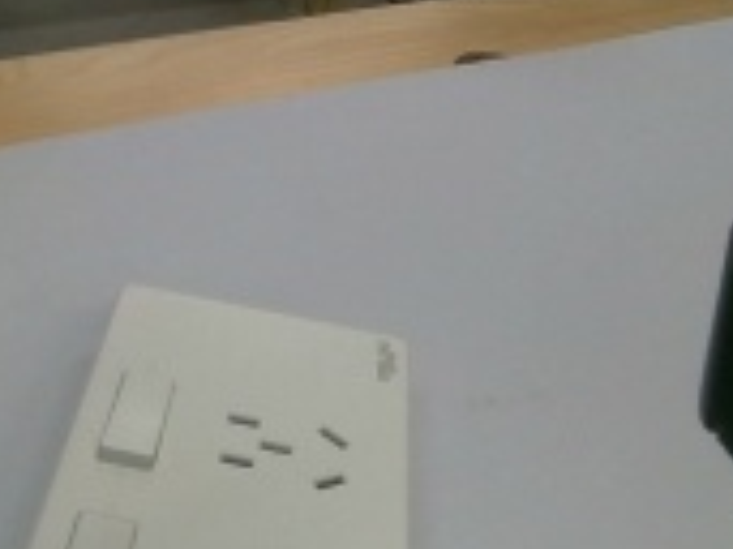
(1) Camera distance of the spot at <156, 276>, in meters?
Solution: 0.303
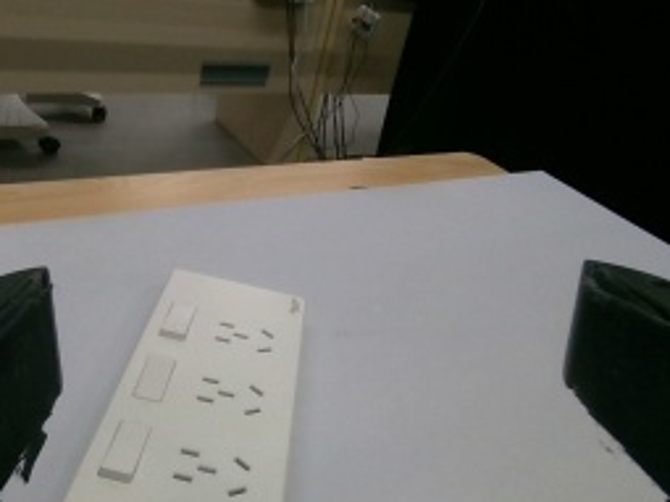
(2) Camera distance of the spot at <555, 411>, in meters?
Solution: 0.367
